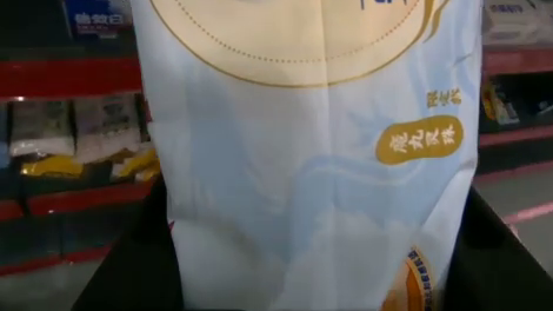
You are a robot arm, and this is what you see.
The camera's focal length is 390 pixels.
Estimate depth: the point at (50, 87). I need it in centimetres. 34.9 cm.
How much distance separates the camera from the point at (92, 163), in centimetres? 70.9 cm.
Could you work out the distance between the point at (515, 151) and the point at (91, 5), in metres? 1.781 m.
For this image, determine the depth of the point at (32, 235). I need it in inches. 40.0 in.
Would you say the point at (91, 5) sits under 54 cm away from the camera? Yes.
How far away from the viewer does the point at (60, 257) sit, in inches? 40.9 in.
